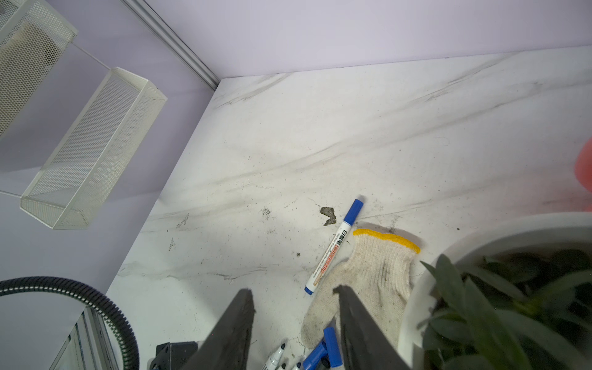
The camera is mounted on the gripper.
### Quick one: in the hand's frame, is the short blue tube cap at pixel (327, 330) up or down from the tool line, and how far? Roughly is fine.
Down: 0.18m

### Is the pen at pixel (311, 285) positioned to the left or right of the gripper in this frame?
Right

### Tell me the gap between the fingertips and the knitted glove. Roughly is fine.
0.19m

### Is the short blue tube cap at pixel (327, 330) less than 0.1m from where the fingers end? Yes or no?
No

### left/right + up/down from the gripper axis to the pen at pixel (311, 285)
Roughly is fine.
Right: 0.03m; down: 0.16m

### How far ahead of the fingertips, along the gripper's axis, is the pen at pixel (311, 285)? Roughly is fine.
0.13m

